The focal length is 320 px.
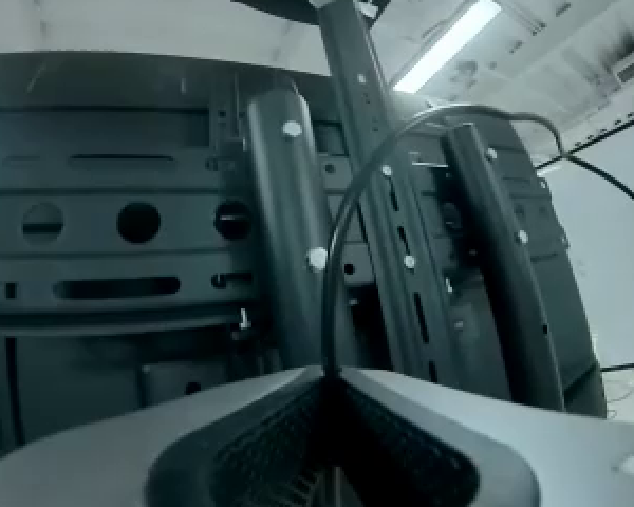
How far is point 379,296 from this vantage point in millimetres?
257

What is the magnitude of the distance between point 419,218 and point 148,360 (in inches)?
10.77

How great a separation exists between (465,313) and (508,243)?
12.0 cm

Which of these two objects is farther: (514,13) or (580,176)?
(514,13)

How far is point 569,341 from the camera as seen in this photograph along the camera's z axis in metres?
0.49

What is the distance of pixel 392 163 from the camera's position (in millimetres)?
297

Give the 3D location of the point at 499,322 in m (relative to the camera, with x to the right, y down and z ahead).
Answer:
(0.175, 0.070, 0.282)

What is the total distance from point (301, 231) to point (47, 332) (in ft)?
0.59

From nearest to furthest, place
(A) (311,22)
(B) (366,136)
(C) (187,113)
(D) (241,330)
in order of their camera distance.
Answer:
(D) (241,330) < (B) (366,136) < (C) (187,113) < (A) (311,22)

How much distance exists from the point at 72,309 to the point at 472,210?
1.119 feet

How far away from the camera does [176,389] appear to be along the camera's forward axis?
0.23 meters

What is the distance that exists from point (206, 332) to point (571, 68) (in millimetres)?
3471

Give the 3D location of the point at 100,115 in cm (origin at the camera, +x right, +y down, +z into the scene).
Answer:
(-23.5, -14.3, 28.5)

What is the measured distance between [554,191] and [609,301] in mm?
496

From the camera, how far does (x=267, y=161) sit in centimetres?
20.4

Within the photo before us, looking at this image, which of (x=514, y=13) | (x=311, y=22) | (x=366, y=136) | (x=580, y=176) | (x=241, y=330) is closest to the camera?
(x=241, y=330)

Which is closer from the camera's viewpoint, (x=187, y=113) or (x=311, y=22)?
(x=187, y=113)

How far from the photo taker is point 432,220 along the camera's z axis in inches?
12.09

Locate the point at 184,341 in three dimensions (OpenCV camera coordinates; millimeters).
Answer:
(-116, 79, 270)

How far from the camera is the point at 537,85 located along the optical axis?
7.585 feet

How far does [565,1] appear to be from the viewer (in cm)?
141.4

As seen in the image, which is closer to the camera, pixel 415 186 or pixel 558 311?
pixel 415 186

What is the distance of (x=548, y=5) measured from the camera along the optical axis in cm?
146.4
